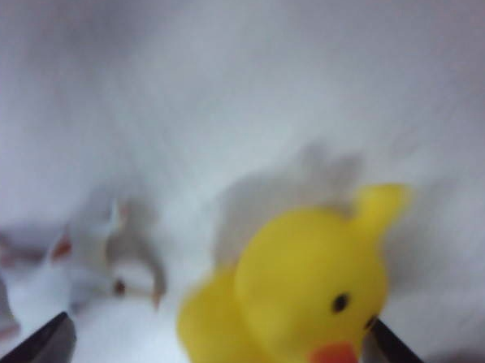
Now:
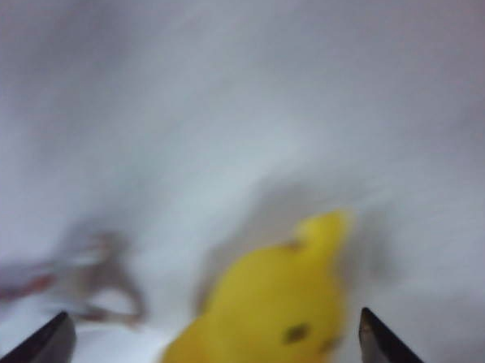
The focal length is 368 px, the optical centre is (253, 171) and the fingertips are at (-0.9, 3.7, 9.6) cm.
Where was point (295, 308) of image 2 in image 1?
[345, 274]
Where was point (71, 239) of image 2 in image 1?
[91, 204]
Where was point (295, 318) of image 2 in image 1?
[344, 285]
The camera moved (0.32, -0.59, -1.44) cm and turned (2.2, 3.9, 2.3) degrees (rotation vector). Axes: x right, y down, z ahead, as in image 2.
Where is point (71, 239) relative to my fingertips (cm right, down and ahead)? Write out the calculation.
Match in image 1: (91, 204)
Lens distortion: small
Corrected for the turn = (91, 204) rotated by (-2.2, -3.9, -2.3) degrees = (61, 227)
Shift in y = 227 − 239 = -12 px
Pixels from centre = 227 − 171 = 56 px
Depth = (focal length × move down − pixels from centre × move ahead) / shift = (368 × (-0.59) − 56 × (-1.44)) / (-12) = (-217.12 − (-80.64)) / (-12) = -136.48 / (-12) = 11.4 cm
Right of the camera = (x − centre x) × depth / focal length = (71 − 253) × 11.4 / 368 = -5.6 cm
Down from the camera = (y − centre y) × depth / focal length = (239 − 171) × 11.4 / 368 = 2.1 cm
From the fingertips = (right, down, depth) − fingertips = (-5.6, 2.1, 11.4) − (-0.9, 3.7, 9.6) = (-4.7, -1.6, 1.8) cm
Between the fingers? no
